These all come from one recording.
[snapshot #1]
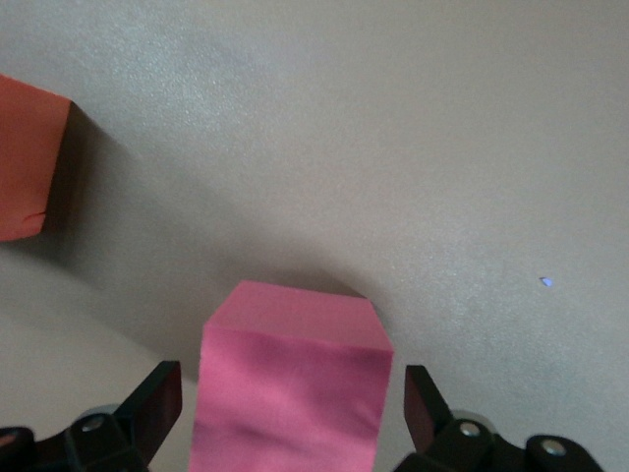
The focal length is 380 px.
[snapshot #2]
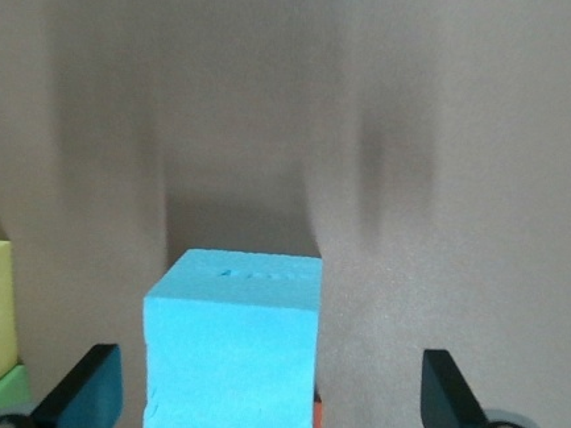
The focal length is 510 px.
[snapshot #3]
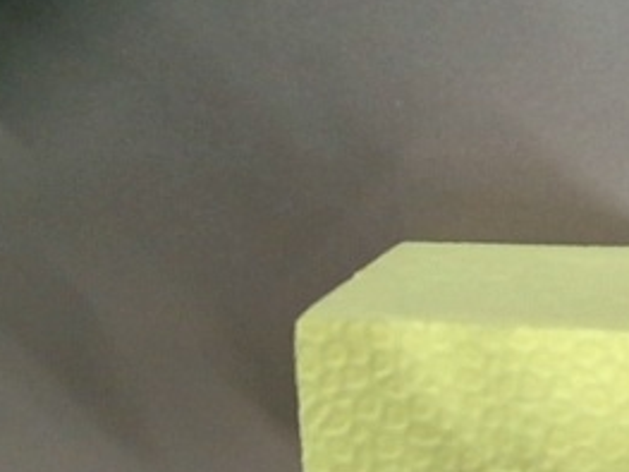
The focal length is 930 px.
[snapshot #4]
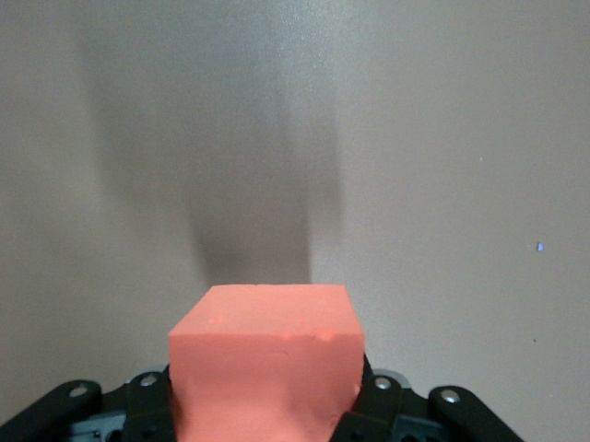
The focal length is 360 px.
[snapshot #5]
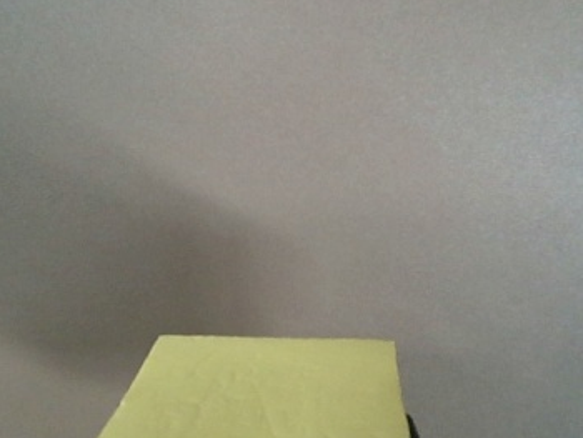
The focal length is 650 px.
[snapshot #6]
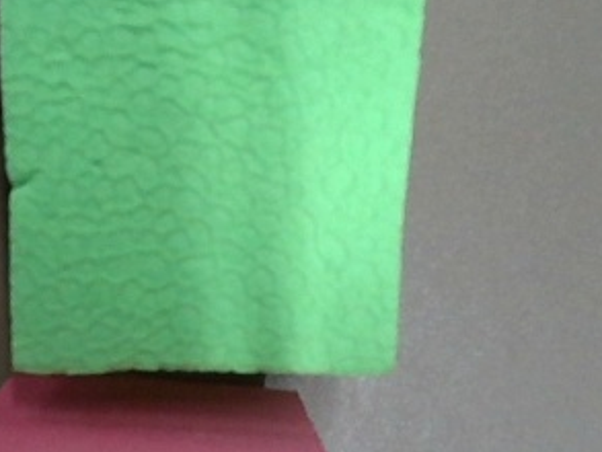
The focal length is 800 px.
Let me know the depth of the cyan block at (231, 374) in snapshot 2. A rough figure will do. 6 inches
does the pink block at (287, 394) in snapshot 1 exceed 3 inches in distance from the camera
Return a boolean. true
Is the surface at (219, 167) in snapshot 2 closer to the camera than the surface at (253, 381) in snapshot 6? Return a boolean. false
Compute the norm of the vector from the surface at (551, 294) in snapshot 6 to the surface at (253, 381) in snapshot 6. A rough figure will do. 3 inches
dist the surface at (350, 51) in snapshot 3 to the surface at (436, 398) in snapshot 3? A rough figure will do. 3 inches
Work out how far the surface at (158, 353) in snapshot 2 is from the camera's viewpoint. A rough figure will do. 6 inches
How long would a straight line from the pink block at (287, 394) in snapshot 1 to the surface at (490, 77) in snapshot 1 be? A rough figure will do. 6 inches
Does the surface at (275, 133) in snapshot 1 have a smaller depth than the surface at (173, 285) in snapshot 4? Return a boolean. true
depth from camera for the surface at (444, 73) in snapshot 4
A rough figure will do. 9 inches
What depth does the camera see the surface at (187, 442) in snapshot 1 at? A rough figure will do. 7 inches
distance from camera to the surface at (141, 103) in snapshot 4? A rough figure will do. 8 inches
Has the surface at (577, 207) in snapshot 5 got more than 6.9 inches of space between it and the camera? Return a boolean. true
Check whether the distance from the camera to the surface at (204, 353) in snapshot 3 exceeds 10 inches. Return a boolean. false
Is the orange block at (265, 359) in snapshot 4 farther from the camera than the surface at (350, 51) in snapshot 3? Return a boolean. false
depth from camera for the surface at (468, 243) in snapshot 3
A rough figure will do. 7 inches
